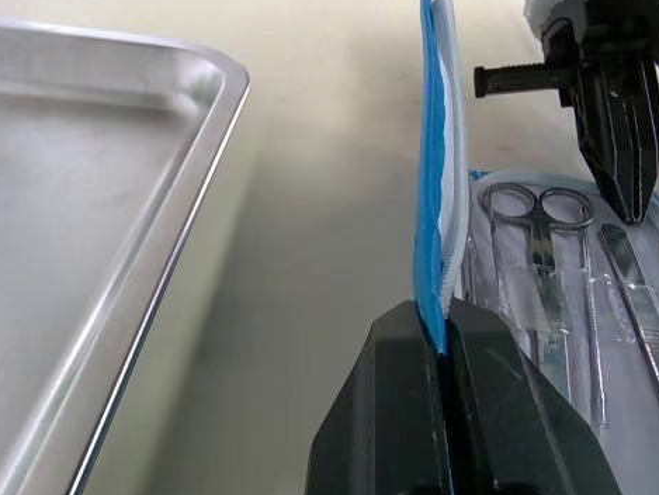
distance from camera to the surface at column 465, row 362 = 70 mm
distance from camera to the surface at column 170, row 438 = 151 mm
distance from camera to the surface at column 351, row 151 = 261 mm
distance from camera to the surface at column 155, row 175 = 235 mm
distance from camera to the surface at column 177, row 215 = 180 mm
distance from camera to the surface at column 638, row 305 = 190 mm
